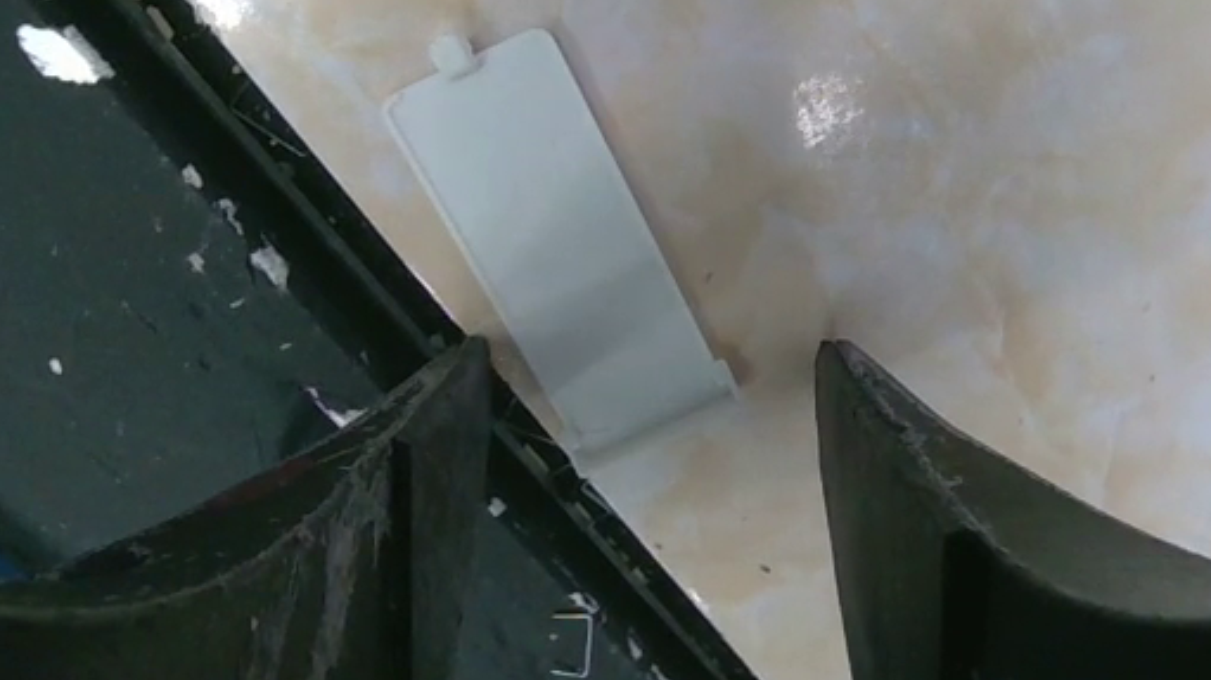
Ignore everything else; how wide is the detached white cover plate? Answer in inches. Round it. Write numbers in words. one inch
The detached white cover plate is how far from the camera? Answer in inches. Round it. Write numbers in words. five inches
